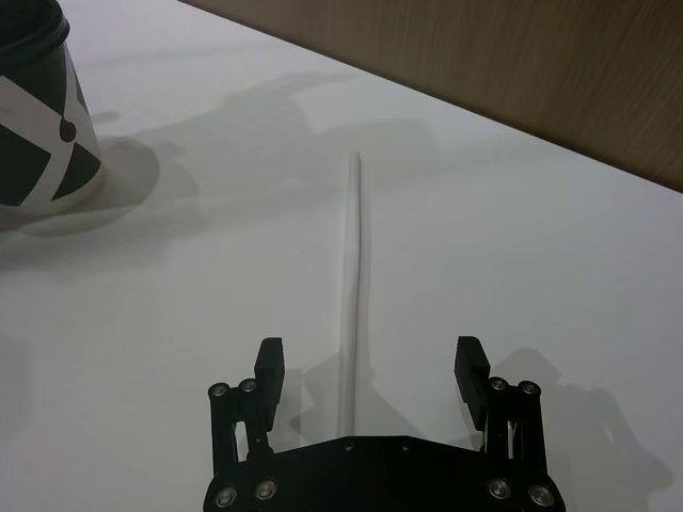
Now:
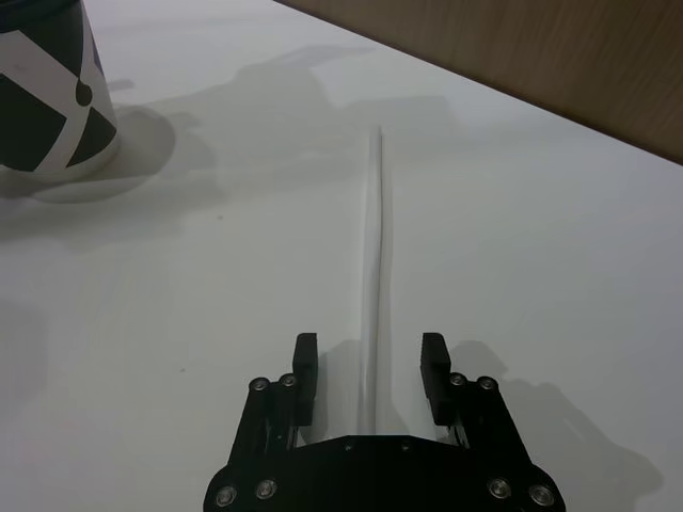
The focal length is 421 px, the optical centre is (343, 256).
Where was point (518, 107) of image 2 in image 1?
[493, 128]
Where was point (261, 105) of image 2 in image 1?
[244, 133]
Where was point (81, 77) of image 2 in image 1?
[65, 115]
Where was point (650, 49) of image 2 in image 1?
[614, 73]
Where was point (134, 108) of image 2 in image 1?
[120, 139]
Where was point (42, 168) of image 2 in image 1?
[27, 202]
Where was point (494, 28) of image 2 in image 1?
[468, 54]
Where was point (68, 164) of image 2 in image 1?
[53, 198]
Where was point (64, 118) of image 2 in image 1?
[49, 155]
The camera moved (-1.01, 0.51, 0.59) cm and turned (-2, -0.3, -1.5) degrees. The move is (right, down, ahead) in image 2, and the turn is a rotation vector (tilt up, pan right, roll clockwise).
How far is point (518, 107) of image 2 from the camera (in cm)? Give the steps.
In image 1: (493, 128)
Lens distortion: small
With the camera's turn undone = (493, 128) rotated by (2, 0.3, 1.5) degrees = (501, 116)
Disparity in x = 501 - 518 = -17 px
Pixels from centre = 501 - 343 = 158 px
Depth = (focal length · move right - pixels from centre · move ahead) / disparity = (421 · (-1.01) - 158 · 0.59) / (-17) = (-425.21 - 93.22) / (-17) = -518.43 / (-17) = 30.5 cm
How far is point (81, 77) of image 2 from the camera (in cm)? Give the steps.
In image 1: (65, 115)
Lens distortion: small
With the camera's turn undone = (65, 115) rotated by (2, 0.3, 1.5) degrees = (69, 92)
Disparity in y = 92 - 77 = 15 px
Pixels from centre = 92 - 256 = -164 px
Depth = (focal length · move down - pixels from centre · move ahead) / disparity = (421 · 0.51 - (-164) · 0.59) / 15 = (214.71 - (-96.76)) / 15 = 311.47 / 15 = 20.8 cm
